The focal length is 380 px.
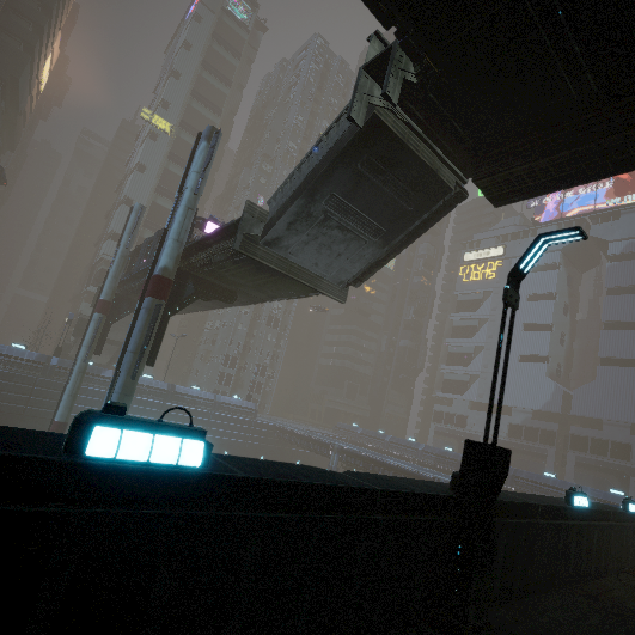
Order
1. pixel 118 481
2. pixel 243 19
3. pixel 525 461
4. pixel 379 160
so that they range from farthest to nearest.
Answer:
pixel 243 19 → pixel 525 461 → pixel 379 160 → pixel 118 481

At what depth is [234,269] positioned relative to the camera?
1730 centimetres

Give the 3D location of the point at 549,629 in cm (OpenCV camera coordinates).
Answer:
(435, 587, 686)

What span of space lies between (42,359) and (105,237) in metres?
31.5

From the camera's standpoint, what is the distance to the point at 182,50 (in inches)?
2648

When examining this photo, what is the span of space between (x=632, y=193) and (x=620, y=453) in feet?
143

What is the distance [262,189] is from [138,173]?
20.4 metres

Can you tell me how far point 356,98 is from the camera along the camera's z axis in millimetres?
10457

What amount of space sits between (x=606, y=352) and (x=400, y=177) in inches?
2556

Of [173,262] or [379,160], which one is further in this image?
[173,262]

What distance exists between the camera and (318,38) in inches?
3111

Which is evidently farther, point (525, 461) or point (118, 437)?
point (525, 461)

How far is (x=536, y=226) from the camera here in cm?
7626

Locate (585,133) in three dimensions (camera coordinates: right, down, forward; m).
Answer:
(6.43, -4.41, 9.27)

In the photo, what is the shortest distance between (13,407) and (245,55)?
71197mm

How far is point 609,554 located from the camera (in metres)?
11.7

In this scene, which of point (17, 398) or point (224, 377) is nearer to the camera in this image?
point (17, 398)

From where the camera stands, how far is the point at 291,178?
1399 cm

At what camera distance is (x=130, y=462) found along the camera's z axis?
3583 mm

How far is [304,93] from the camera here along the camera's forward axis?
76.0 m

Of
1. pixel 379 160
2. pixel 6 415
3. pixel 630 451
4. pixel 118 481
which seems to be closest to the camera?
pixel 118 481

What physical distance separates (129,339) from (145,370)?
47.8 metres

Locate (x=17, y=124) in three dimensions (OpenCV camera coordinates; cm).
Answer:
(-4645, -2965, 6151)
